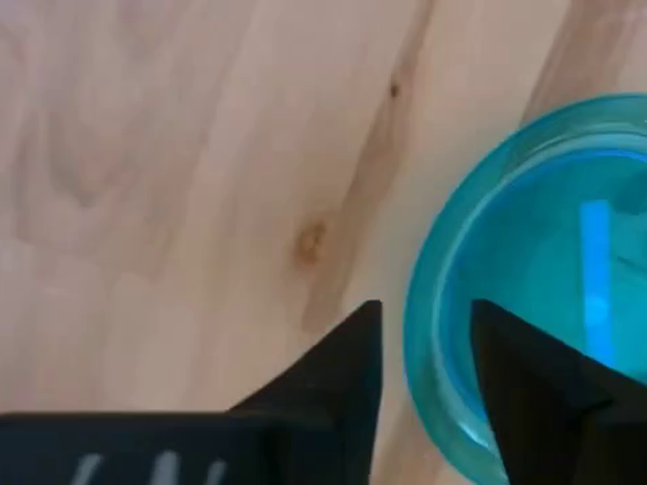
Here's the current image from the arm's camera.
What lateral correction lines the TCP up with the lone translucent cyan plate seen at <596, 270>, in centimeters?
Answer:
7.3 cm to the right or so.
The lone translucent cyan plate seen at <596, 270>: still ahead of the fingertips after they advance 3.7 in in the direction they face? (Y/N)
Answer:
N
